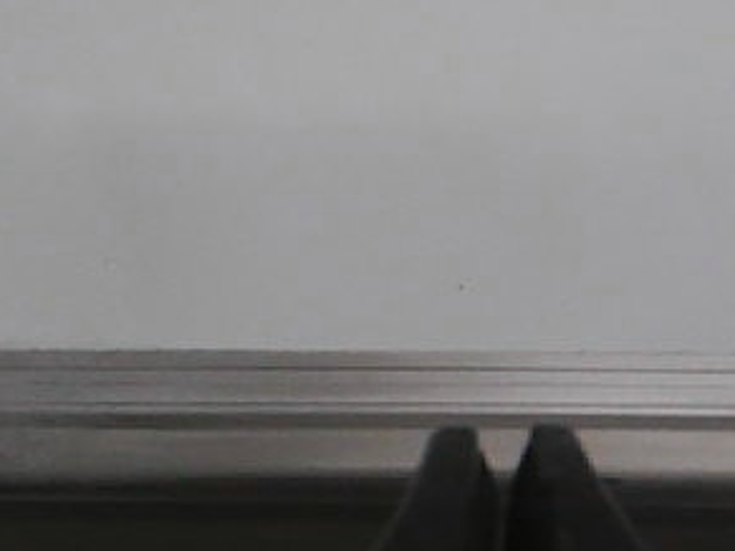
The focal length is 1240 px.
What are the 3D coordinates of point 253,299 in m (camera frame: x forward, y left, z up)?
(0.197, 0.017, -0.004)

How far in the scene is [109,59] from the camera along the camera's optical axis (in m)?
0.20

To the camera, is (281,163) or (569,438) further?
(281,163)

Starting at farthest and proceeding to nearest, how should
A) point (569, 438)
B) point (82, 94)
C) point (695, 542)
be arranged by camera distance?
point (82, 94), point (695, 542), point (569, 438)

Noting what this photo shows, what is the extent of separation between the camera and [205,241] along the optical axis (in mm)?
199

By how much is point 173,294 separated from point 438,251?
4.2 cm

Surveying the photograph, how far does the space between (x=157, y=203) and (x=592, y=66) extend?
7.2cm

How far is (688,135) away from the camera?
189mm

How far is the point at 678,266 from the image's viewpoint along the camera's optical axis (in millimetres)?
188

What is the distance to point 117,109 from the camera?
0.664 feet

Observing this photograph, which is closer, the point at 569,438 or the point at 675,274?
the point at 569,438

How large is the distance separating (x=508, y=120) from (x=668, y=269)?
0.111ft

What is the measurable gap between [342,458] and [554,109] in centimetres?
6.2

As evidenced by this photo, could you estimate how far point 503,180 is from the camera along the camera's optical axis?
193 millimetres

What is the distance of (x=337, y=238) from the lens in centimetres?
19.6

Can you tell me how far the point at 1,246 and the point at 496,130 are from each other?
0.08 meters

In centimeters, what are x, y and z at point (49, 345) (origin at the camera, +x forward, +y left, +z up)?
(20.1, 4.9, -1.0)

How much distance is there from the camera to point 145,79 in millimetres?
202

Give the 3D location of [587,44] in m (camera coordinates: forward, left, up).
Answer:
(0.192, -0.035, 0.036)

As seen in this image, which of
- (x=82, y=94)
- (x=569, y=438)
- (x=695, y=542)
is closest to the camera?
(x=569, y=438)

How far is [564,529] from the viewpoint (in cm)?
9.3

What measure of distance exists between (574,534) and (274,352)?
0.357ft

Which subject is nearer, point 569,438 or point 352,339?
point 569,438
